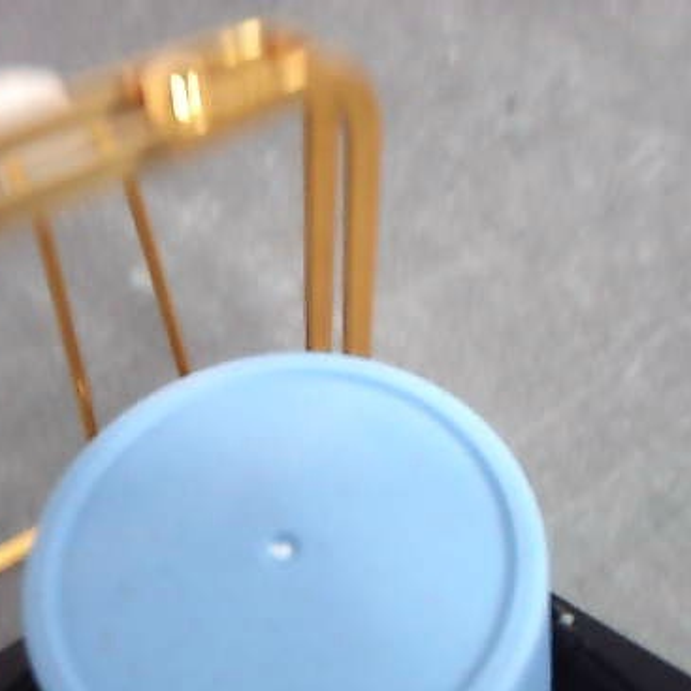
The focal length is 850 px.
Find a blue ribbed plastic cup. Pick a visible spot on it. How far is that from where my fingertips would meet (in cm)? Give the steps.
Where the fingertips would meet: pixel (316, 625), depth ~ 13.3 cm
Blue ribbed plastic cup: pixel (289, 588), depth ~ 9.1 cm
Ahead = object depth - fingertip depth = 9.1 - 13.3 = -4.2 cm
Right of the fingertips ~ -0.3 cm
Down from the fingertips ~ -1.2 cm
Total distance = sqrt(ahead**2 + right**2 + down**2) = sqrt((-4.2)**2 + (-0.3)**2 + (-1.2)**2) = 4.4 cm
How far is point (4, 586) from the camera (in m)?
0.26
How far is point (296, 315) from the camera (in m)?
0.32
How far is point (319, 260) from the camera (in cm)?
13.3
